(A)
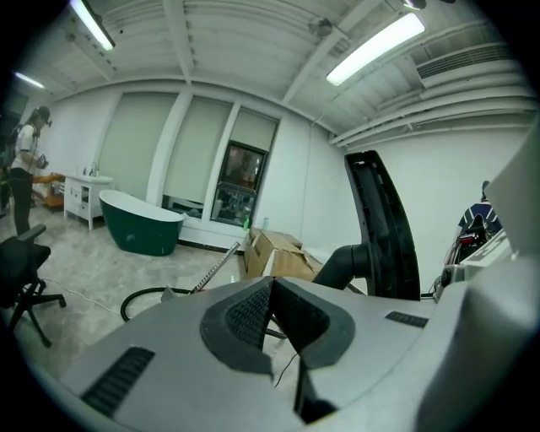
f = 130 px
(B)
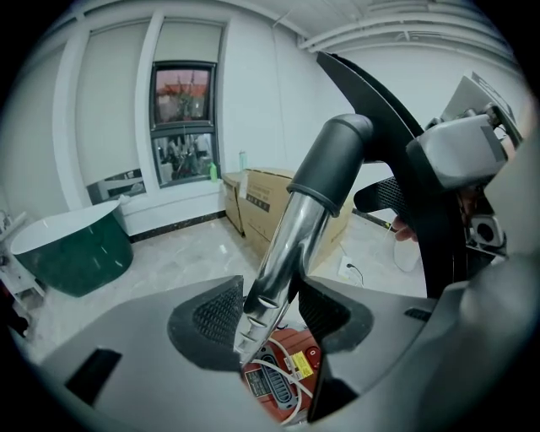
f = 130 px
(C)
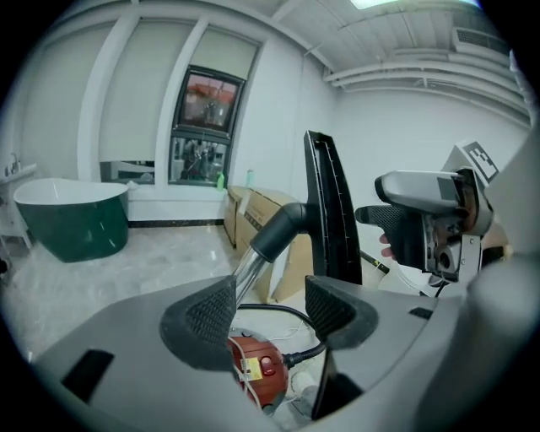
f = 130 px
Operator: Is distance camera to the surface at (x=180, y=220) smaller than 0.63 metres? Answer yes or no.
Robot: No
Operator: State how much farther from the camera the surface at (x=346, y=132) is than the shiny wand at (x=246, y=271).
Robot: Roughly 1.54 metres
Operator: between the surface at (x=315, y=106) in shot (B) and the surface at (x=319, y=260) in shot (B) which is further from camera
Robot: The surface at (x=315, y=106) in shot (B)
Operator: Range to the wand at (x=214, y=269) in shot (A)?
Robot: Roughly 0.60 metres
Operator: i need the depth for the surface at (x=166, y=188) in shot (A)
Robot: Roughly 1.75 metres
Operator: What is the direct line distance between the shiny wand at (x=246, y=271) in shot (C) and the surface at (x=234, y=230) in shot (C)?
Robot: Roughly 1.07 metres
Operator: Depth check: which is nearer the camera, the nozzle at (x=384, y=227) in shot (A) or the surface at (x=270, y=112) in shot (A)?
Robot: The nozzle at (x=384, y=227) in shot (A)
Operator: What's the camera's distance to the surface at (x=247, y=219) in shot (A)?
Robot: Roughly 2.15 metres
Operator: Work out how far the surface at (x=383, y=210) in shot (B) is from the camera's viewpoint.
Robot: Roughly 1.40 metres
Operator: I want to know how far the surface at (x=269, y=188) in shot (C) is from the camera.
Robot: Roughly 1.75 metres
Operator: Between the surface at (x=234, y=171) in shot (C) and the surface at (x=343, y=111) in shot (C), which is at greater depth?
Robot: The surface at (x=343, y=111) in shot (C)
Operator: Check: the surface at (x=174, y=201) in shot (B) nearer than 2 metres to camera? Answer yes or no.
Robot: Yes
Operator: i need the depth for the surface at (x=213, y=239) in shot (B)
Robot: Roughly 1.17 metres
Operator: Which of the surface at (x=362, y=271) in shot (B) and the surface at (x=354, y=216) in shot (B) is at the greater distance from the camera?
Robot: The surface at (x=354, y=216) in shot (B)
